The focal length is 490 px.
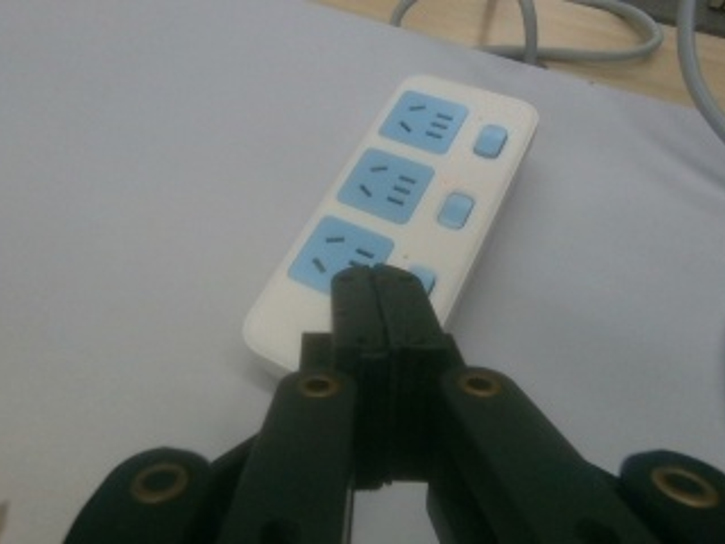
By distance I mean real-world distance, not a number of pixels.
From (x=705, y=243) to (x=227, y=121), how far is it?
0.824 ft

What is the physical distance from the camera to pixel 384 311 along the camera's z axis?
96mm

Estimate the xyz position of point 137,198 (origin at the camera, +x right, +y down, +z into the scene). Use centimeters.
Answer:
(-12.1, -3.9, 25.5)

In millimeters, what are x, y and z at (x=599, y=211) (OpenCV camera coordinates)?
(115, -29, 247)

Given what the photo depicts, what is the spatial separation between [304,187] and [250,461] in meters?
0.211

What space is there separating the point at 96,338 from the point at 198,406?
0.200ft

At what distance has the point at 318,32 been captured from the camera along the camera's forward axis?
1.025 ft

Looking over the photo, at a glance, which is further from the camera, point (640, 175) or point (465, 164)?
point (640, 175)

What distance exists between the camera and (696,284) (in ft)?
0.752

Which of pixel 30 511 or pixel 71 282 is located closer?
pixel 30 511

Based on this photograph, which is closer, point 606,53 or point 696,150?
point 696,150

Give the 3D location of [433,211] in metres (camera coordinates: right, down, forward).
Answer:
(0.030, -0.025, 0.211)

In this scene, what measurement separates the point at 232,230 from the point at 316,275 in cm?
7.0

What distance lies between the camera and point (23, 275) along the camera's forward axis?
234 mm

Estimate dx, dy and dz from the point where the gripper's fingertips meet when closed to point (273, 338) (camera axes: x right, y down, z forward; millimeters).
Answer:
(-35, 19, 74)

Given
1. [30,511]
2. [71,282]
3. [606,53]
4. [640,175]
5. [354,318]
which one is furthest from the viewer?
[606,53]

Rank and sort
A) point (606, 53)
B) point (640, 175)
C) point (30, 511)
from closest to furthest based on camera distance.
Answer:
1. point (30, 511)
2. point (640, 175)
3. point (606, 53)

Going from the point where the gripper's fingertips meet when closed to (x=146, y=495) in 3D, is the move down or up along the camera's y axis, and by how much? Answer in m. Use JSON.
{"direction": "down", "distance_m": 0.019}

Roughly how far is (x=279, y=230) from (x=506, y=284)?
11.1 centimetres

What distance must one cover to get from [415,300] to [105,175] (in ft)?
0.746

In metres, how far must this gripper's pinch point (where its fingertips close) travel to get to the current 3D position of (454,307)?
0.093

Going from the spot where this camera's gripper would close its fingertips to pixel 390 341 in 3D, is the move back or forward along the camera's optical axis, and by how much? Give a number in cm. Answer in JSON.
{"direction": "back", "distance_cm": 2.7}

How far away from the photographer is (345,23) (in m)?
0.317

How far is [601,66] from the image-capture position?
0.322 metres

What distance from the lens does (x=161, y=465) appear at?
58 mm

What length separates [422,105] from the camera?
241 mm

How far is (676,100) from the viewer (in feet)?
1.010
